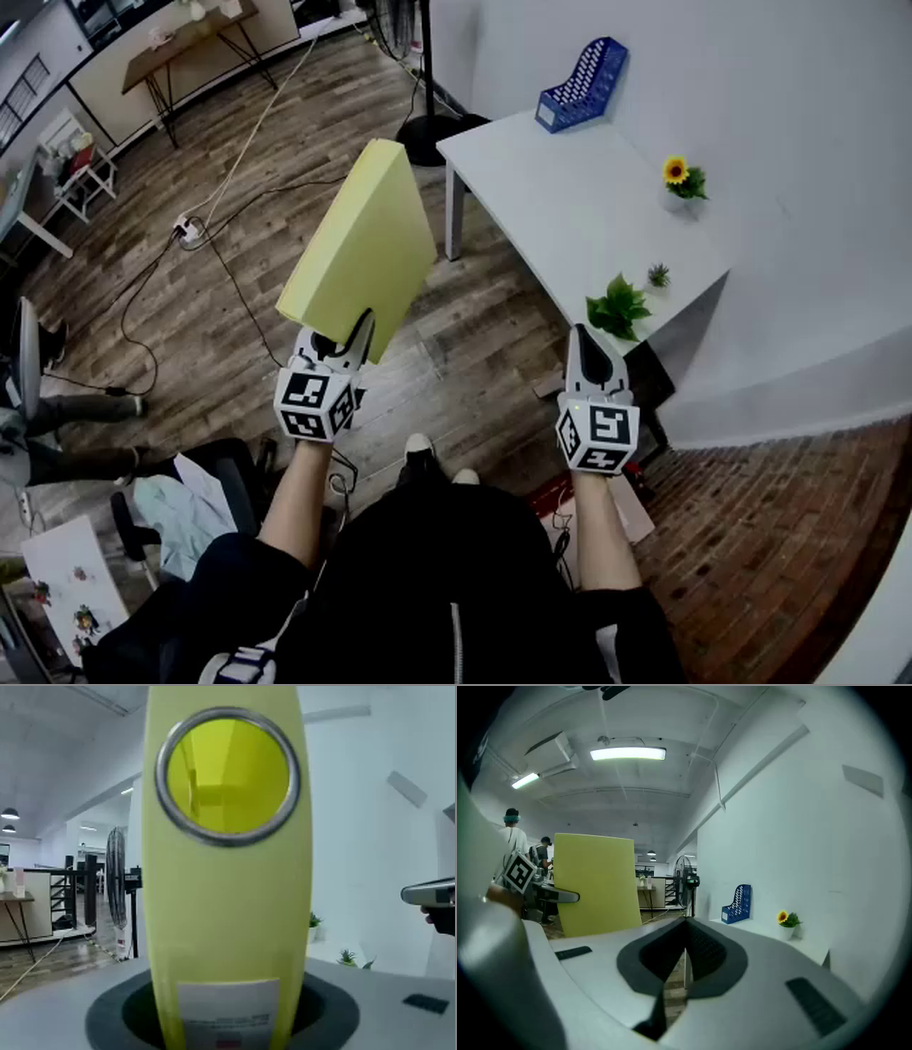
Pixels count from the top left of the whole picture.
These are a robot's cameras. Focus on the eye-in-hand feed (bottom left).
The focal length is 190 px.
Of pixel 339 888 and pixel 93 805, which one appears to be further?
pixel 93 805

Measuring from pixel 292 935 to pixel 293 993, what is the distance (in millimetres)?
27

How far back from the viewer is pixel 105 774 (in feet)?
6.842

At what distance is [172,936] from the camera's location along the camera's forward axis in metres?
0.063

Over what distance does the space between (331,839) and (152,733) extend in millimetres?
1072

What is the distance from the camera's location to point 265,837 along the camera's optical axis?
6.2 cm

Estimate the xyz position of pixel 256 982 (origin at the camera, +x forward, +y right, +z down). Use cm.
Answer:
(6.4, 1.1, 4.3)

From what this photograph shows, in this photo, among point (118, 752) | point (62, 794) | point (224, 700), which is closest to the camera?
point (224, 700)

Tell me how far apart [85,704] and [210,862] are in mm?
3470

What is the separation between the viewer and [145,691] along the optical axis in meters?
1.660

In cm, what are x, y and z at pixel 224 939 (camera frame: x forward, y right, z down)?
(6.3, -0.1, 2.5)

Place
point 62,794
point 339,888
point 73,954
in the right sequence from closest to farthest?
1. point 339,888
2. point 73,954
3. point 62,794

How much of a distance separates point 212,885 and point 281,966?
0.133 ft

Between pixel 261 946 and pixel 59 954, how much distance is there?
2.775 metres

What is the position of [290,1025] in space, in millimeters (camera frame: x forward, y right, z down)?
(70, 30, 72)

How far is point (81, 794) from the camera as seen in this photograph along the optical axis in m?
2.481

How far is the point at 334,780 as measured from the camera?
92.5 cm

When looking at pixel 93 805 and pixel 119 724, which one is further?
pixel 93 805

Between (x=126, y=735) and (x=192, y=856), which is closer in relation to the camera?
(x=192, y=856)

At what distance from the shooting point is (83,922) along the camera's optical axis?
2581 mm

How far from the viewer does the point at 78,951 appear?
6.100ft

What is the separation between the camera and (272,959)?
0.213 ft

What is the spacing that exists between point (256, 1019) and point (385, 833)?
3.675 feet
